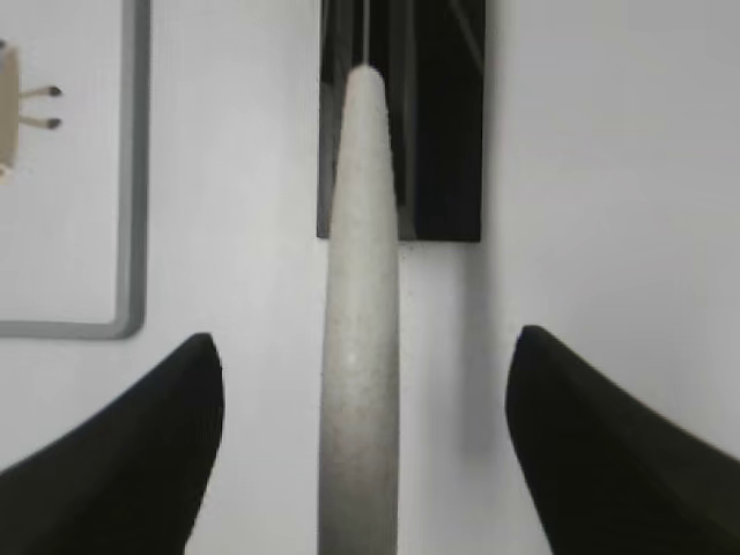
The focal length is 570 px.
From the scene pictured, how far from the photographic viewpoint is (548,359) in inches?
4.09

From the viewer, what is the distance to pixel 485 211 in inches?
10.81

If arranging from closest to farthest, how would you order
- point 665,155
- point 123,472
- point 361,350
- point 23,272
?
point 123,472 < point 361,350 < point 665,155 < point 23,272

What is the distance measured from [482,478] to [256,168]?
0.187 metres

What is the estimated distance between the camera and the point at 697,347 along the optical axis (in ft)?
0.862

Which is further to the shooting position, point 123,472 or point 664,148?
point 664,148

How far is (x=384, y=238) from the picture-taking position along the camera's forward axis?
0.137 m

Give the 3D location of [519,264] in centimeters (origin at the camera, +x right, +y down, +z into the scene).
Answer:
(7.1, 0.4, 27.2)

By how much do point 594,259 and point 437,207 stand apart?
7.8cm

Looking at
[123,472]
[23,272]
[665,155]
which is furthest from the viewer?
[23,272]

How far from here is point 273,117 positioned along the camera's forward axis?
0.286 m

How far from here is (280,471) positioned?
280mm

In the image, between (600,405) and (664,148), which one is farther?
(664,148)

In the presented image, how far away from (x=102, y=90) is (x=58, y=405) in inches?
6.36

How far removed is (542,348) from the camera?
0.352 feet

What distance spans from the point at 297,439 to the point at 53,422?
0.127 meters

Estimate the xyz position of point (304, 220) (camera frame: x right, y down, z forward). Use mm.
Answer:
(-34, -18, 284)

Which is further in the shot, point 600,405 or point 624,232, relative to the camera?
point 624,232

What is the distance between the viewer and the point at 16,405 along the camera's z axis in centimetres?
29.5

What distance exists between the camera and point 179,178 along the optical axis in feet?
0.953

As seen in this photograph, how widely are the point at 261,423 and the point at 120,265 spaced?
106 millimetres

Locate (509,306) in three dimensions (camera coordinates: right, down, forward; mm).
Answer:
(66, 24, 272)

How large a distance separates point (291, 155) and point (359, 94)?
5.98 inches
